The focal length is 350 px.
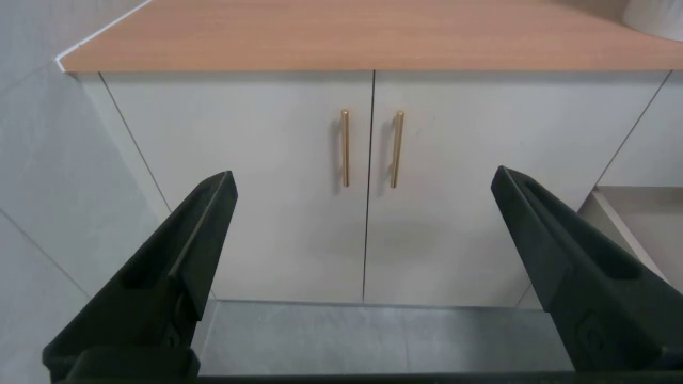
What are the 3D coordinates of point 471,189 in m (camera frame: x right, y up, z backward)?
(0.230, 0.014, -0.617)

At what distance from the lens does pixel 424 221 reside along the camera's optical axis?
2.246ft

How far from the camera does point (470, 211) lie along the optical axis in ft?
2.162

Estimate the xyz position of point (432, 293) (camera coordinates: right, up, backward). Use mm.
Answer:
(232, -241, -880)

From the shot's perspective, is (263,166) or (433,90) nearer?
(433,90)

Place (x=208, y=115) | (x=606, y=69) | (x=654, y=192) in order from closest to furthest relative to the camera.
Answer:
(x=606, y=69) < (x=208, y=115) < (x=654, y=192)

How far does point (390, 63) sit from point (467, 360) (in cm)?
79.8

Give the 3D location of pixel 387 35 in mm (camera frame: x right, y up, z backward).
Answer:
(69, 234, -508)

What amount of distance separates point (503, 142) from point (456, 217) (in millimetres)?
181

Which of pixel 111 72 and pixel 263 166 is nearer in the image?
pixel 111 72

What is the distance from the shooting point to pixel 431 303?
91.4cm

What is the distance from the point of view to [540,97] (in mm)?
484

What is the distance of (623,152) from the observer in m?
0.546

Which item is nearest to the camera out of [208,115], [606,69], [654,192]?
[606,69]

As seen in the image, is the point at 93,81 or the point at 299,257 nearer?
the point at 93,81

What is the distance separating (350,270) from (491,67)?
0.529 meters

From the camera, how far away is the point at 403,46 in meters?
0.472

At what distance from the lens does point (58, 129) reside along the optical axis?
0.479m

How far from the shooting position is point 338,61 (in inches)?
17.78

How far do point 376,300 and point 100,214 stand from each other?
2.099 feet

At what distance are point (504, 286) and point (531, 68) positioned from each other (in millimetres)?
569

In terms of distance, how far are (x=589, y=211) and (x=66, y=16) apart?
895 millimetres

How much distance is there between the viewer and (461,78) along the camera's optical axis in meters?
0.467
